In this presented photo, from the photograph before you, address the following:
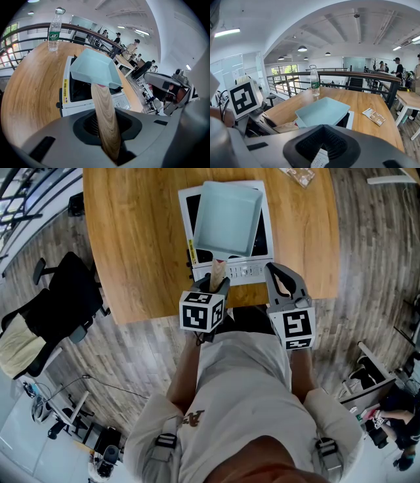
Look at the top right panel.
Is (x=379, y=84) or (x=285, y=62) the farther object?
(x=285, y=62)

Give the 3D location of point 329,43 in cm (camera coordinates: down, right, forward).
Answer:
(-344.7, 114.6, 487.7)

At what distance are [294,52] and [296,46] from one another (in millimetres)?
650

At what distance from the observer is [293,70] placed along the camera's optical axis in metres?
6.551

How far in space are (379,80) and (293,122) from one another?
990 millimetres

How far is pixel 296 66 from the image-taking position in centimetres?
670.9

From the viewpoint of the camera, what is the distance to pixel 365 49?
4.067 metres

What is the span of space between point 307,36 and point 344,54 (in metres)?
3.384

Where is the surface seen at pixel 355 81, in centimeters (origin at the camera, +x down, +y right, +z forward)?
(-28.3, 348.8, 483.9)

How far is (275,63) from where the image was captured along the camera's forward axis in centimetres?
513.3

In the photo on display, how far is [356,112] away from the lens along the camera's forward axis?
0.358m

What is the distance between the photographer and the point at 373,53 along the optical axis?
3.816m

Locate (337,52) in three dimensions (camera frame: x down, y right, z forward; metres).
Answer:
(-2.977, 1.973, 5.389)

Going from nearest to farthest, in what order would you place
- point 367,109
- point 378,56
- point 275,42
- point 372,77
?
point 367,109, point 372,77, point 275,42, point 378,56

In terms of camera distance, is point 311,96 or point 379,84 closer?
point 311,96

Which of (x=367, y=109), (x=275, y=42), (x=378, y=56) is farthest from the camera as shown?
(x=378, y=56)

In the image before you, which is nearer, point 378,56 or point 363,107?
point 363,107

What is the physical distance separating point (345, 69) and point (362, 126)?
19.701 ft

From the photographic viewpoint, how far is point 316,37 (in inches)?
160.83

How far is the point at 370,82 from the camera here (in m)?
2.397

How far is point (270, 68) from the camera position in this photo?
5.098 metres

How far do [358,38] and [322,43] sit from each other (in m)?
2.947

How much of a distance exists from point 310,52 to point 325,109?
7.394 m
